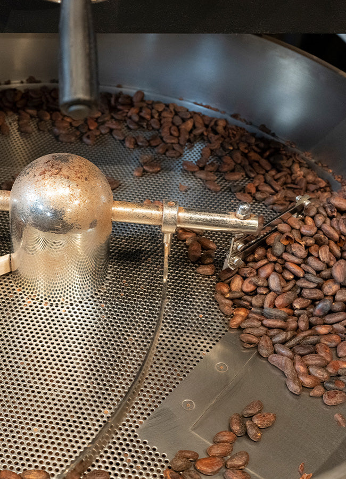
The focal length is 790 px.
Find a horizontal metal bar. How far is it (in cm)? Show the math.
Pixel: (183, 218)
Opposite edges: (112, 211), (257, 225)
Span in pixels = sqrt((257 - 112)^2 + (225 - 211)^2) = 146 px
Physical span: about 11.7 cm
Depth = focal length * physical span / span in pixels = 790 * 11.7 / 146 = 63.3 cm
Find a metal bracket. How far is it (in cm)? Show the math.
Pixel: (253, 241)
Opposite edges: (224, 264), (308, 196)
Span in pixels = sqrt((308 - 224)^2 + (264 - 196)^2) = 108 px
Physical span: about 9.3 cm
Depth = focal length * physical span / span in pixels = 790 * 9.3 / 108 = 68.0 cm
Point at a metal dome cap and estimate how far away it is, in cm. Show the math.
Pixel: (60, 227)
Opposite edges: (57, 298), (63, 153)
Span in pixels = sqrt((63 - 57)^2 + (298 - 153)^2) = 145 px
Physical span: about 11.4 cm
Depth = focal length * physical span / span in pixels = 790 * 11.4 / 145 = 62.1 cm
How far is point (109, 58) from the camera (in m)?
0.848
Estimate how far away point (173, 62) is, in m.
0.843
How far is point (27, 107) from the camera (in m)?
0.839
